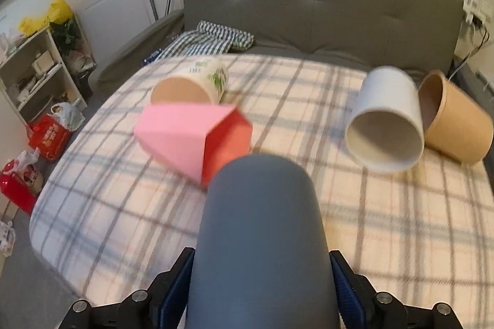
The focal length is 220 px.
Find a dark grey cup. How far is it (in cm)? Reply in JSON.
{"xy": [258, 247], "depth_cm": 8.0}
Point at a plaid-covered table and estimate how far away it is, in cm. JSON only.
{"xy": [407, 225], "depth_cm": 16.0}
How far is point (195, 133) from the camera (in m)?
0.14
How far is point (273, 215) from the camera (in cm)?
8.9
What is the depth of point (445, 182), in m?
0.18
